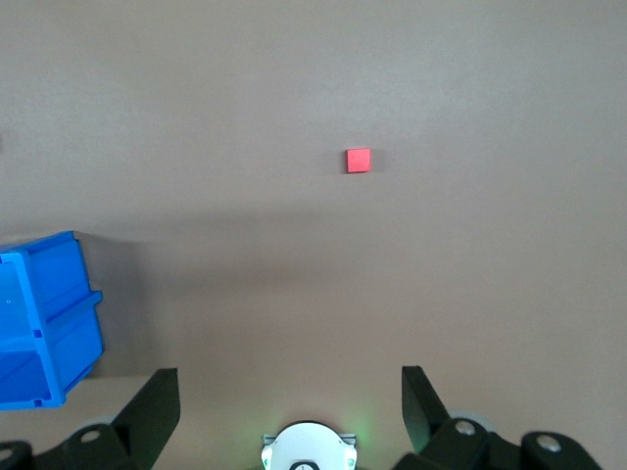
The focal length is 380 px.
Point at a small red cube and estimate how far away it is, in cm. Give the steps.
Location: (358, 157)
Endpoints: (346, 161), (371, 159)
Size in pixels = √((371 − 346)² + (161 − 159)²) = 25 px
Physical size ≈ 3.8 cm
Depth = focal length × physical size / size in pixels = 380 × 3.8 / 25 = 57.8 cm
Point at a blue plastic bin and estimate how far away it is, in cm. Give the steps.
Location: (51, 340)
Endpoints: (51, 236), (51, 406)
Size in pixels = 406 − 236 = 170 px
Physical size ≈ 26.4 cm
Depth = focal length × physical size / size in pixels = 380 × 26.4 / 170 = 59.0 cm
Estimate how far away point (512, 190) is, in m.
0.625
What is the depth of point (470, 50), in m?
0.579
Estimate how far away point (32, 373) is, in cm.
64.3
